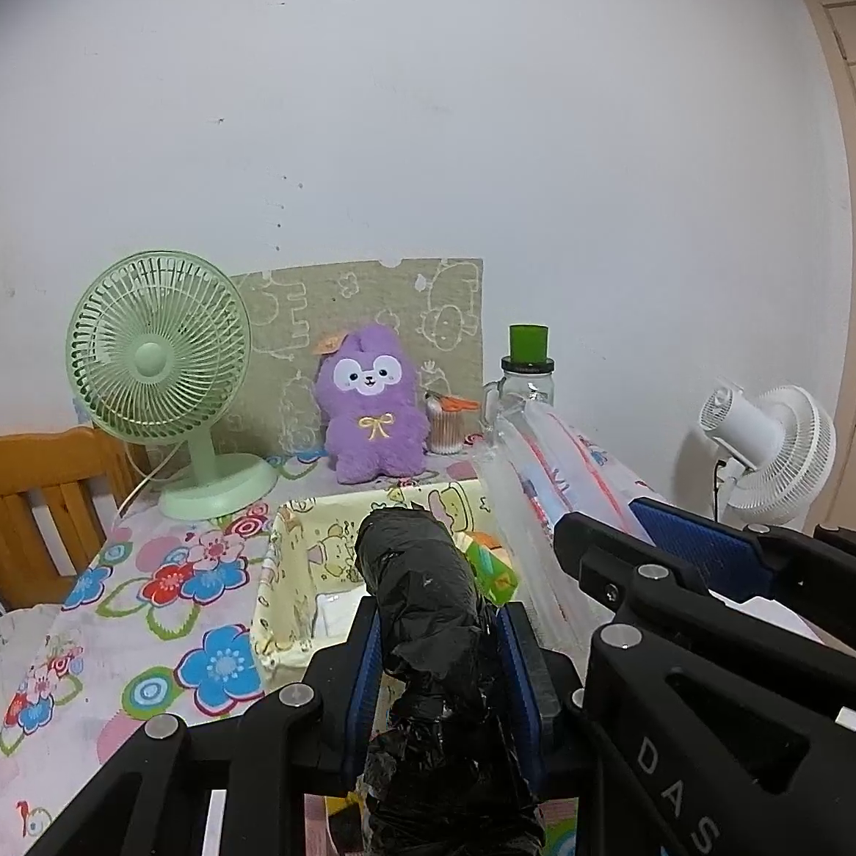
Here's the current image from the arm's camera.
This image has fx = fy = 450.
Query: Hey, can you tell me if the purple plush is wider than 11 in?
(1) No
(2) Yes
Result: (1)
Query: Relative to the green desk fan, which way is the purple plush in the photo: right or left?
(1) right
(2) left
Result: (1)
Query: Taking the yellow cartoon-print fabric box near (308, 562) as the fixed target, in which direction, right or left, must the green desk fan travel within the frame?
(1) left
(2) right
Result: (2)
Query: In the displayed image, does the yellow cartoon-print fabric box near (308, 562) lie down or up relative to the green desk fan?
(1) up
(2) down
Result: (2)
